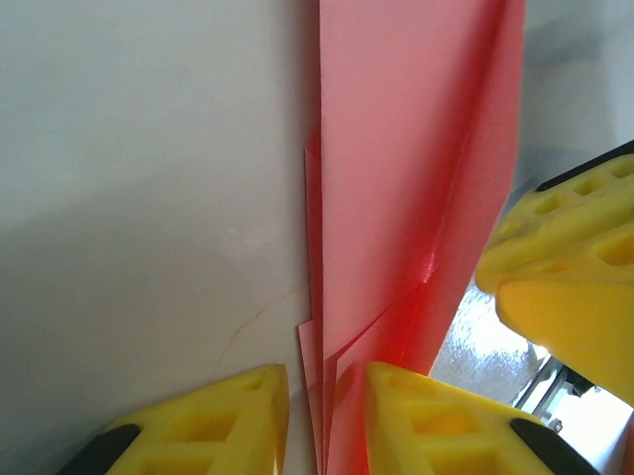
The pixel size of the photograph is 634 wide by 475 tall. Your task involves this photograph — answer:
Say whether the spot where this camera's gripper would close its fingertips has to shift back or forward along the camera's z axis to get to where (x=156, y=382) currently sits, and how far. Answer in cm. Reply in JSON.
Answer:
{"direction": "back", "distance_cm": 2.1}

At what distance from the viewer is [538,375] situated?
23.1 cm

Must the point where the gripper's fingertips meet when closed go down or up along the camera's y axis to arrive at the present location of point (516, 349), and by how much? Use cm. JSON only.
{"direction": "down", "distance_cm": 2.2}

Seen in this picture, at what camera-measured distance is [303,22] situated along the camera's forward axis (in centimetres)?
7.5

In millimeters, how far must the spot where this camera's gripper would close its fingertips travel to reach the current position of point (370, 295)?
26

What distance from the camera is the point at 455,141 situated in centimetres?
11.6

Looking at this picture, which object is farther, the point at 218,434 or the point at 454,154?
the point at 454,154

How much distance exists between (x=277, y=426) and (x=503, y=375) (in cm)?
15.4

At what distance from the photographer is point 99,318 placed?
64 millimetres

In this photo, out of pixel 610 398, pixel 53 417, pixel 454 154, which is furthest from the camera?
pixel 610 398

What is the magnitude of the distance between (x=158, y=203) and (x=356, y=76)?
51 millimetres

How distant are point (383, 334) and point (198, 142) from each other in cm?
7.5

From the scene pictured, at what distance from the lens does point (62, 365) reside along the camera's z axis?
62 mm

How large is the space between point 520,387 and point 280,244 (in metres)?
0.196

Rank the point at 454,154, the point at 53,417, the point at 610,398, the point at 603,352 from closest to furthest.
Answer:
the point at 53,417
the point at 603,352
the point at 454,154
the point at 610,398

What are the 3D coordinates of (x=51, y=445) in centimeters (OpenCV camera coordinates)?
(-4.4, 3.4, 6.3)

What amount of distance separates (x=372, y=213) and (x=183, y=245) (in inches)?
1.92

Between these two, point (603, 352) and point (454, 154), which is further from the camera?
point (454, 154)

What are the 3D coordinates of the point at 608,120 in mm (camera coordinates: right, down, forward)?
(157, -63, 207)

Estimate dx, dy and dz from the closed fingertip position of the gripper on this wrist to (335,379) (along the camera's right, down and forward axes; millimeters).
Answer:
(3, 3, 10)

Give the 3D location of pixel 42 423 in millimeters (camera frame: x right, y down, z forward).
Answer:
(-44, 30, 62)

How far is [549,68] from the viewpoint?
148 mm

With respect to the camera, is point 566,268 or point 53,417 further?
point 566,268

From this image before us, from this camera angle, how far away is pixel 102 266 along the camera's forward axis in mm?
62

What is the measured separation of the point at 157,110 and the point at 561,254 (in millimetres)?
97

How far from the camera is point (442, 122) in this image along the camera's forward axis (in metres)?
0.110

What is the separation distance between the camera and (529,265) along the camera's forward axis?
10.0cm
